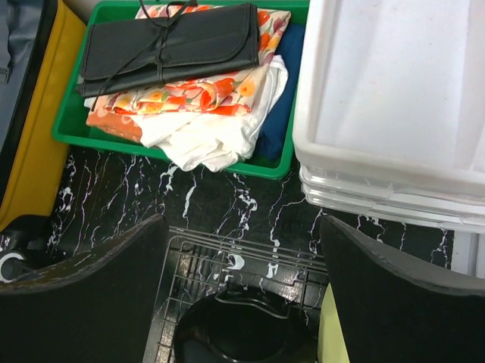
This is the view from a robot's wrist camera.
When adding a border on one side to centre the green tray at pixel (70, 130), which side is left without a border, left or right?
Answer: right
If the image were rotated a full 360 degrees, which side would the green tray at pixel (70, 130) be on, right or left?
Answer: left
